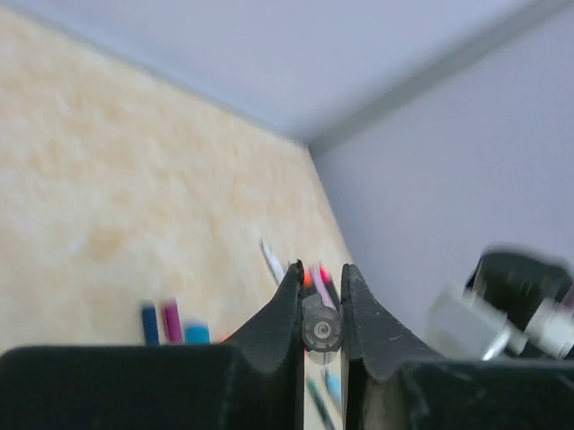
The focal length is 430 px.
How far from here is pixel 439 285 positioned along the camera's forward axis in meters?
0.821

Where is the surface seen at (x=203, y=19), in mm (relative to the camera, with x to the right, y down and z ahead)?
(-106, -251, 562)

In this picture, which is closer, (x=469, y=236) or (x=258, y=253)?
(x=258, y=253)

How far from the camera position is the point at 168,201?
50.5 cm

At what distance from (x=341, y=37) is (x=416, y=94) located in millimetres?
270

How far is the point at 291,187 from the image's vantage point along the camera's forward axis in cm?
78.5

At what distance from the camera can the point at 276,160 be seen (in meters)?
0.781

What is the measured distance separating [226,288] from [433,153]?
0.543m

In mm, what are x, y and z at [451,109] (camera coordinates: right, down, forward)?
(334, -214, 840)

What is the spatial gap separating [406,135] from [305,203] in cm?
27.5

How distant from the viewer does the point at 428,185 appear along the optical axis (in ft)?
2.792

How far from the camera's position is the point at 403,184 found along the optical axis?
87.9 cm

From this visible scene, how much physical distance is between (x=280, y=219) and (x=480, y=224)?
0.393 meters

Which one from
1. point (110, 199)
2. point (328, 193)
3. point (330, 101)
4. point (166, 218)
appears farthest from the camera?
point (328, 193)

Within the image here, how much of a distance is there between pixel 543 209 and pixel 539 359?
0.830 m

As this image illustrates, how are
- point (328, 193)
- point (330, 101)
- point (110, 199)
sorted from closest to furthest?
1. point (110, 199)
2. point (330, 101)
3. point (328, 193)

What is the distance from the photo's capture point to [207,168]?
59.8 cm

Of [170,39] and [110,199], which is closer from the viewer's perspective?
[110,199]

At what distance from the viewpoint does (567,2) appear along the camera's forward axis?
2.424 feet

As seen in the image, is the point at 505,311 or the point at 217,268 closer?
the point at 505,311

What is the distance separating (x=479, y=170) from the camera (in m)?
0.800

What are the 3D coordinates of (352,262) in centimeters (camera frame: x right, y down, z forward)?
(13.2, 9.4, 84.9)

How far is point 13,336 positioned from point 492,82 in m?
0.839
